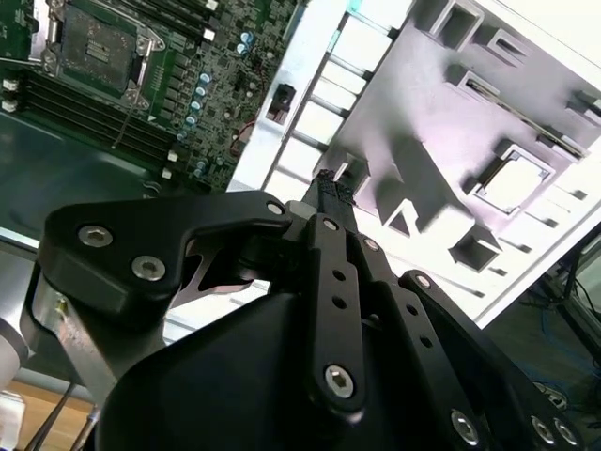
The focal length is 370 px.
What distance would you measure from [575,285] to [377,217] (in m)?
1.06

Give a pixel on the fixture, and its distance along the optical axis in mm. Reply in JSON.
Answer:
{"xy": [413, 179], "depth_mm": 317}

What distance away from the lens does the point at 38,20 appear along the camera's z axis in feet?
0.97

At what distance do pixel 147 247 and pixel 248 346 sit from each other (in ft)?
0.10

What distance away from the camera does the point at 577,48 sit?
0.32 m

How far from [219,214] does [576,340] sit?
209.2cm

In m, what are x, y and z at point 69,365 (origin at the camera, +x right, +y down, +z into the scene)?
(-0.054, 0.033, 0.087)

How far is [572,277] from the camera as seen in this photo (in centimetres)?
113.6

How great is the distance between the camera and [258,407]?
0.06m

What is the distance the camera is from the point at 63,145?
0.35 meters

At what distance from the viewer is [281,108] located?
0.19 m

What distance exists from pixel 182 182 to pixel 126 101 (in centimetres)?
9.1

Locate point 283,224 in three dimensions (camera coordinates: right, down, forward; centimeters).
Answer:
(-0.5, 0.0, 11.1)

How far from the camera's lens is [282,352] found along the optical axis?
7.2cm

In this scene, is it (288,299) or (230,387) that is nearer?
(230,387)

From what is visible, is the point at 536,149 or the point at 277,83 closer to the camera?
the point at 277,83

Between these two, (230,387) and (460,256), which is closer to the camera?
(230,387)

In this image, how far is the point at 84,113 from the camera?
0.34 m
